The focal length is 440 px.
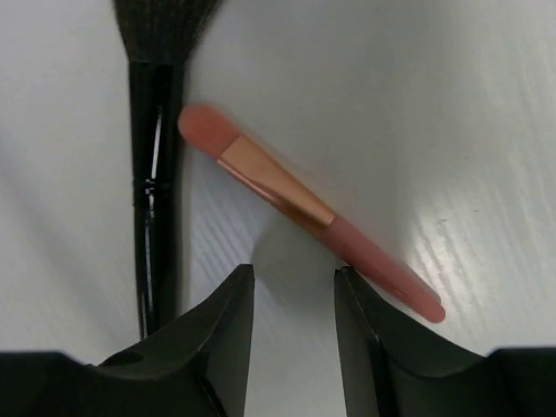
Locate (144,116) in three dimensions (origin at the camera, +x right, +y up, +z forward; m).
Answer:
(-0.040, 0.028, 0.135)

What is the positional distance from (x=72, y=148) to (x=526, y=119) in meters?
0.146

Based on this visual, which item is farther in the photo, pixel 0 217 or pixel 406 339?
pixel 0 217

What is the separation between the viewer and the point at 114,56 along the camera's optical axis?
14.1 centimetres

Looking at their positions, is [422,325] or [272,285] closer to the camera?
[422,325]

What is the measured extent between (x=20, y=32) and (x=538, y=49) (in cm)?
15.8

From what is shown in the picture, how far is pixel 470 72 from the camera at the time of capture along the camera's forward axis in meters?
0.123

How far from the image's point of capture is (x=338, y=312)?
0.133 m

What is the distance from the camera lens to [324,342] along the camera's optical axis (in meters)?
0.156

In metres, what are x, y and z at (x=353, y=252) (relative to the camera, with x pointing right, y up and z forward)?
(0.024, -0.014, 0.139)

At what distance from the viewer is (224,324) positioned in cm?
9.5

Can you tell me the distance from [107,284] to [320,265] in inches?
3.16

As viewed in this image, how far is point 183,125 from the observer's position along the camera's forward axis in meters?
0.136

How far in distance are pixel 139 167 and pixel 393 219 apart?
8.2 cm

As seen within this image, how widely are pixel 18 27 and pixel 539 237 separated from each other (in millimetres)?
179

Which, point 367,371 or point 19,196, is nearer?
point 367,371

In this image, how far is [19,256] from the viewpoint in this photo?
17.0 centimetres

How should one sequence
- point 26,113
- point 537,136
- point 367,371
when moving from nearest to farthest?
point 367,371
point 537,136
point 26,113

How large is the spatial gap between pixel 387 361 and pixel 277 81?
0.092 metres

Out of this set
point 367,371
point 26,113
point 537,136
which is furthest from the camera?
point 26,113

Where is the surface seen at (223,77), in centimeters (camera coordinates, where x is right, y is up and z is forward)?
(-1.7, 4.0, 13.6)

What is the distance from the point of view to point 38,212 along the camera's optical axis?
163mm

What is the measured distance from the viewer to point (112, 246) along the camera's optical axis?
0.528ft
